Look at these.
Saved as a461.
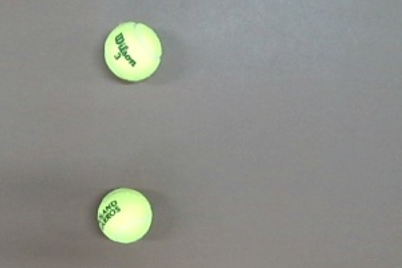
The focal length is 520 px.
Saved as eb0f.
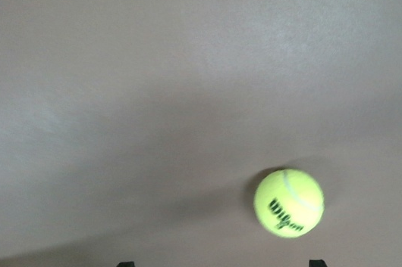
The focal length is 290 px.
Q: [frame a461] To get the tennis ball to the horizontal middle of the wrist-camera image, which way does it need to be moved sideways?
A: Right.
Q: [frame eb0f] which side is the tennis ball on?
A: Right.
